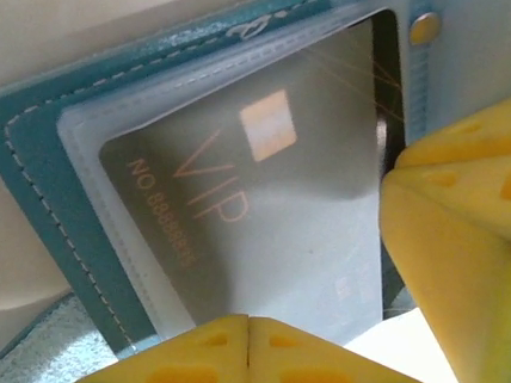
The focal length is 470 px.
How far apart sideways are the gripper tips and the dark card at (231, 189), and in what direction?
=> 0.3 centimetres left.
How far apart sideways are the gripper tips and the brass stud at (423, 26), and in what direction?
A) 3.2 centimetres right
B) 3.2 centimetres left
=> A
How far apart sideways are the gripper tips and the holder at (28, 153), and in what direction?
A) 3.3 centimetres left
B) 3.3 centimetres right
=> A
How far to go forward till I'm level with the brass stud at (423, 26)?
A) 2.0 centimetres
B) 1.0 centimetres
=> A
